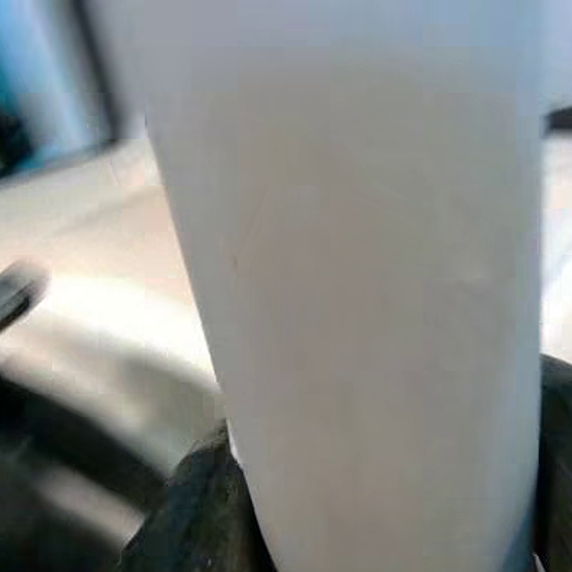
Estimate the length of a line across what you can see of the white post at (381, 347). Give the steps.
Physical size ~ 3.4 cm
Endpoints: (210, 347), (537, 347)
Size in pixels = 537 - 210 = 327 px
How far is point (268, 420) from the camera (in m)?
0.060
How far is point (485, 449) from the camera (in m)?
0.060
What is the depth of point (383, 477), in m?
0.058
